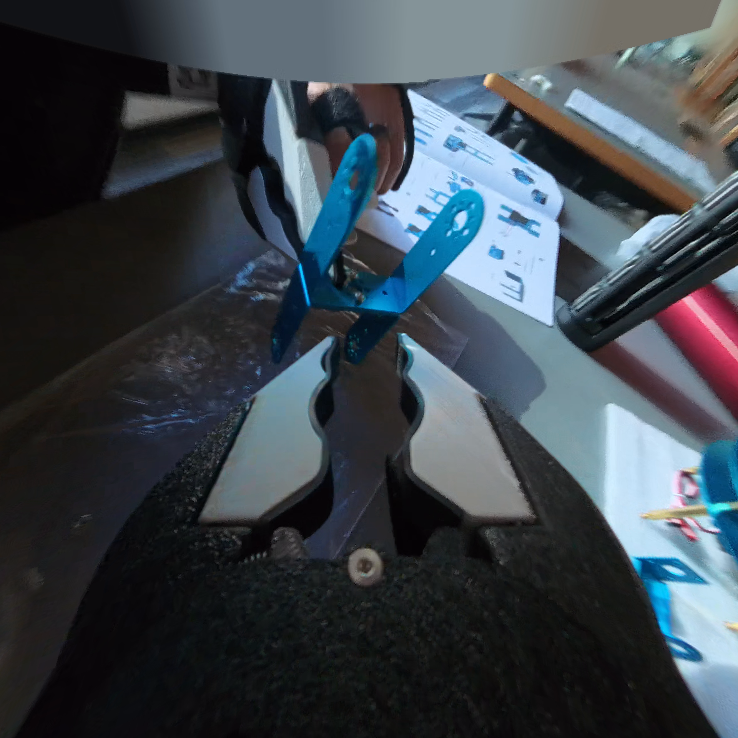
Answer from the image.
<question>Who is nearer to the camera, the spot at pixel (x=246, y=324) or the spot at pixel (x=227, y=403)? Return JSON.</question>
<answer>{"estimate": "spot at pixel (x=227, y=403)"}</answer>
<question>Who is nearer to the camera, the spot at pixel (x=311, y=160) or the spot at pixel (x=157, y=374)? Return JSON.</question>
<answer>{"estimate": "spot at pixel (x=311, y=160)"}</answer>
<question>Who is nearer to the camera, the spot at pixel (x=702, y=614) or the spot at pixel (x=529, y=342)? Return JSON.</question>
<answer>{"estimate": "spot at pixel (x=702, y=614)"}</answer>
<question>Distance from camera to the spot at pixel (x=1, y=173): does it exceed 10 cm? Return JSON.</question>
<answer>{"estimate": true}</answer>
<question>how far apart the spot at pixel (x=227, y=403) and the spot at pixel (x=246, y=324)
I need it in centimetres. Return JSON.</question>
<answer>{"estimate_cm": 6.0}</answer>
